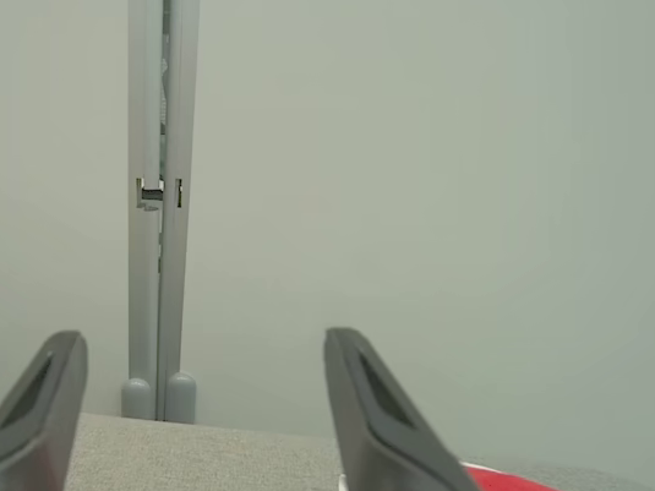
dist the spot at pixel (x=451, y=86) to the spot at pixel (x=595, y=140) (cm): 17.2
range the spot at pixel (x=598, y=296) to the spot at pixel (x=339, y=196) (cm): 33.5
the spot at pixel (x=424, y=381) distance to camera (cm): 80.2
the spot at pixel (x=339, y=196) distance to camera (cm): 72.3
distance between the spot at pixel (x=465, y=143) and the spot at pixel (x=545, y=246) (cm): 15.8
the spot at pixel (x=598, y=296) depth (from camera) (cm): 80.1
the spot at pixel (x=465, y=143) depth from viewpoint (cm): 72.8
